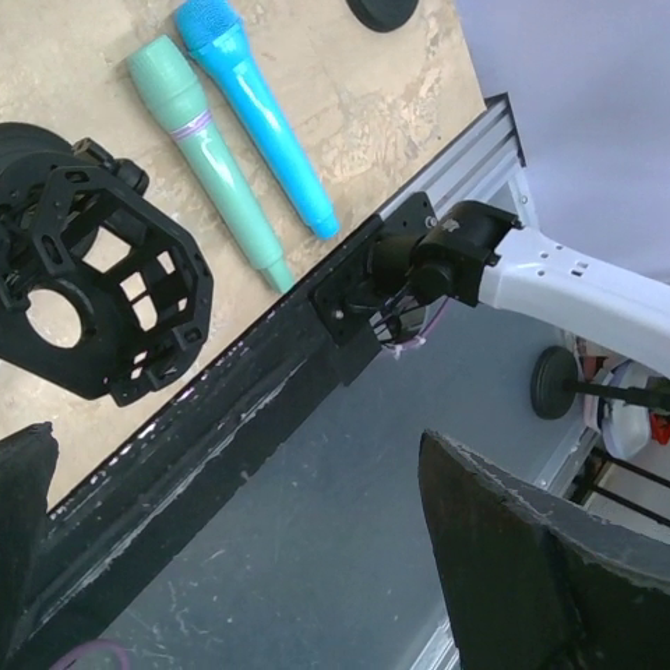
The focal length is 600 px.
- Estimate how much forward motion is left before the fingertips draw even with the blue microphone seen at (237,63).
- Estimated 15.8 in.
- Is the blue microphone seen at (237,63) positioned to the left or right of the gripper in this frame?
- Left!
